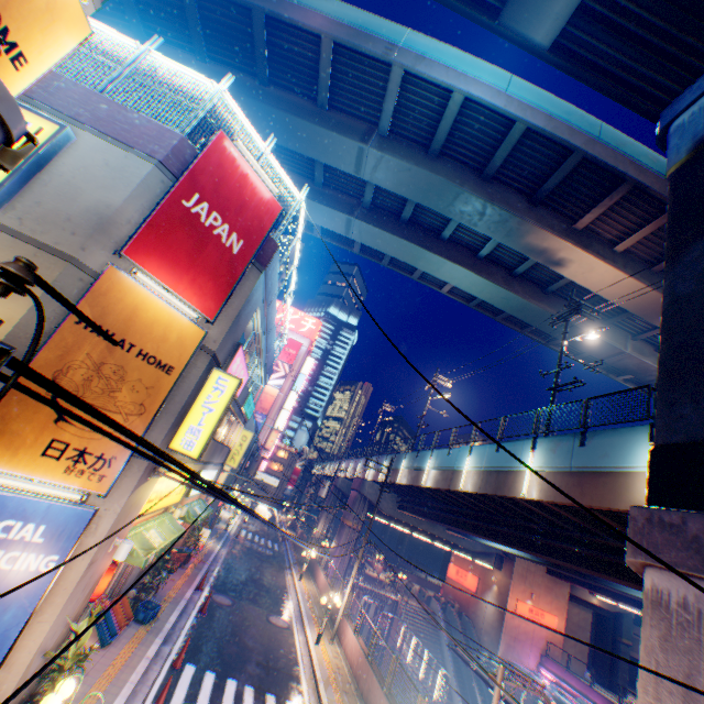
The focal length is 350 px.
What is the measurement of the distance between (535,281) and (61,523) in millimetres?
26934

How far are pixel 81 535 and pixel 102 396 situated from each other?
2.97 metres

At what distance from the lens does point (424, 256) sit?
24.4 m

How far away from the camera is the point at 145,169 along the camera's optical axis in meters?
8.14

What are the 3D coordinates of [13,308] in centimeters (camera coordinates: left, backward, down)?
(639, -665, -82)

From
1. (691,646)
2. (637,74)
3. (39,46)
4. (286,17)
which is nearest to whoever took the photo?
(39,46)

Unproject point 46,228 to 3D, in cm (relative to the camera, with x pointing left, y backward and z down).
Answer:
(628, -724, -255)

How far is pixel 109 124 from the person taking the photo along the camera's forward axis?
8.34m

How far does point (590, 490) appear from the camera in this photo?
11406 millimetres

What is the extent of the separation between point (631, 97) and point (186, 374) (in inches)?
826

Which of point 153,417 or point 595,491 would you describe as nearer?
point 153,417

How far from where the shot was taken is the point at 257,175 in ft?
33.5

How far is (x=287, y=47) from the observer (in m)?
17.5

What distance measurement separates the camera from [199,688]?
11.2m

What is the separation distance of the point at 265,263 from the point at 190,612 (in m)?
15.8

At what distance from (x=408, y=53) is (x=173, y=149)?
13.8 m

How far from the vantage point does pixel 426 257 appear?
24438 millimetres

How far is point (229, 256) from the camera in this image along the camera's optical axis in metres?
9.70

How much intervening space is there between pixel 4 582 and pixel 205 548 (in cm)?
2126

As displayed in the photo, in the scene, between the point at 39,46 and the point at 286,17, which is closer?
the point at 39,46

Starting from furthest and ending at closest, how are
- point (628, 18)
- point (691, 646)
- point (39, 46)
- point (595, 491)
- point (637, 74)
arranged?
point (637, 74), point (628, 18), point (595, 491), point (691, 646), point (39, 46)

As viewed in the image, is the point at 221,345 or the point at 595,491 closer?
the point at 221,345

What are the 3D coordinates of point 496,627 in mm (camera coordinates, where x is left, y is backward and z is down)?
(-13908, -33844, 26493)
